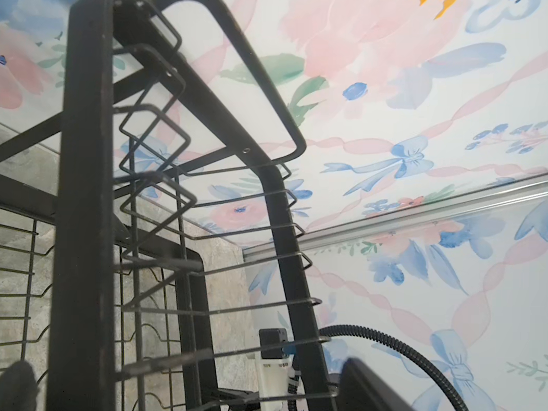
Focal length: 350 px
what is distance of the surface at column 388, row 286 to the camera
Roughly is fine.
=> Approximately 86cm
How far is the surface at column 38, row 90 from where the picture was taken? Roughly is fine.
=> Approximately 30cm
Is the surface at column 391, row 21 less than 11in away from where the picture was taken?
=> No
